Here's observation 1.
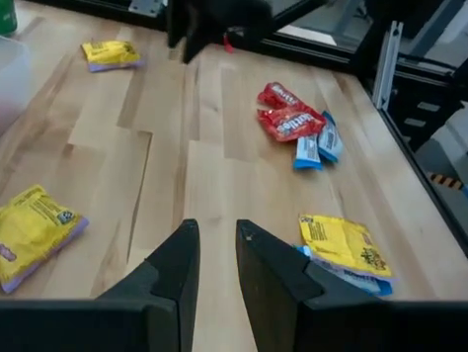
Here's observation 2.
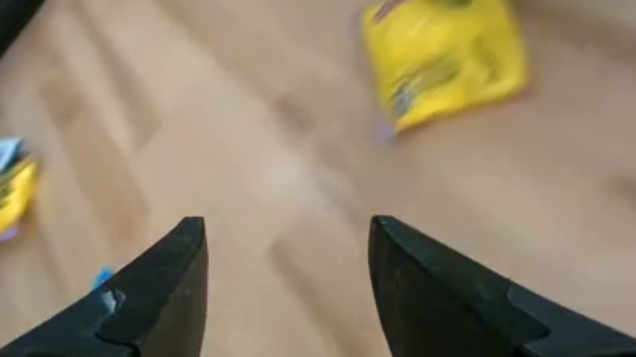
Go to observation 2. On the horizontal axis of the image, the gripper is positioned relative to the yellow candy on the left.
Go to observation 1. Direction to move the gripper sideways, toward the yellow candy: left.
